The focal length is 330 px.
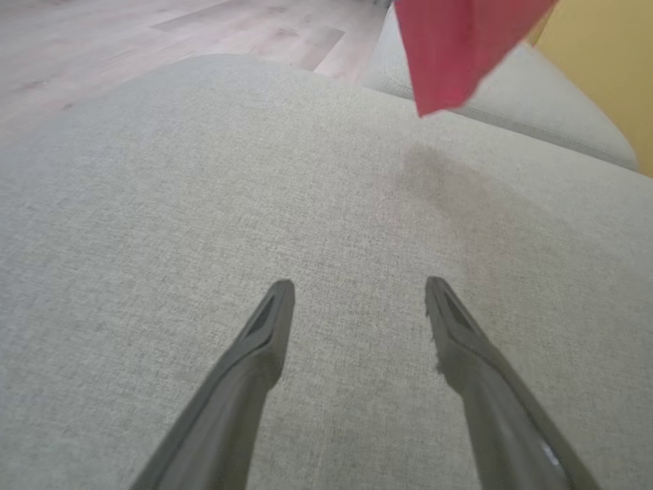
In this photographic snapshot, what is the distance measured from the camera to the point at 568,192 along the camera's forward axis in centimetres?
28.8

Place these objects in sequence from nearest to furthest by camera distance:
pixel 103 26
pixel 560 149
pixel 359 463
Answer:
pixel 359 463, pixel 560 149, pixel 103 26

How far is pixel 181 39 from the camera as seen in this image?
1469 mm

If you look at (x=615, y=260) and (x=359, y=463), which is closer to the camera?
(x=359, y=463)

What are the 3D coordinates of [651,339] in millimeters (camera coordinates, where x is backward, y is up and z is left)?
(-183, -59, -205)

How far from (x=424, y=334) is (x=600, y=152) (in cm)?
65.3

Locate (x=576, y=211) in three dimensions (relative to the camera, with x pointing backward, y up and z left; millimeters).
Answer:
(-265, 30, -215)

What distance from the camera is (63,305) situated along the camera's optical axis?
6.29 inches

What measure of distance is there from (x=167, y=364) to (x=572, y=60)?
53.77 inches

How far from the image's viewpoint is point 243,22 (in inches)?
72.45

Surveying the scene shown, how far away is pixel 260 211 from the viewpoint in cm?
21.2

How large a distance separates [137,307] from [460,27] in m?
0.254

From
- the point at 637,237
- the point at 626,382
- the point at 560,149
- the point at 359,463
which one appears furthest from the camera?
the point at 560,149

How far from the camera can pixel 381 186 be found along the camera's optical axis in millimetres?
246

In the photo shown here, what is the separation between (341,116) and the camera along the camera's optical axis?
32.2 cm

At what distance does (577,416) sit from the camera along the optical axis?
5.91 inches

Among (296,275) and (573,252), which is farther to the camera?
(573,252)

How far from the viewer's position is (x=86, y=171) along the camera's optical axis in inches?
8.77

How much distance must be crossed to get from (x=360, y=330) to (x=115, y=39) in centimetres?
166.4

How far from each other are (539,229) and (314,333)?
0.192 m

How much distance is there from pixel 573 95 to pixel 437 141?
644 millimetres

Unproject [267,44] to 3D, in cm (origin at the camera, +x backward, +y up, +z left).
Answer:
(-163.9, 95.6, 27.7)

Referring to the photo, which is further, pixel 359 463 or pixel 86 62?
pixel 86 62
